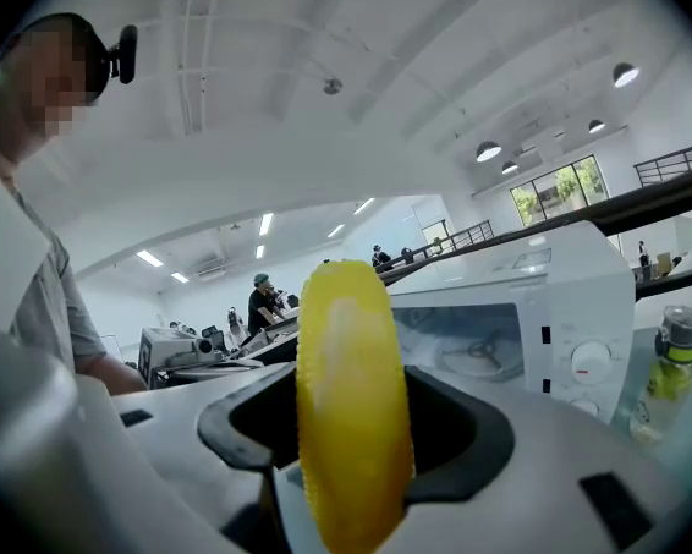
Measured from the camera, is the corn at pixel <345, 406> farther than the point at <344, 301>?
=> no
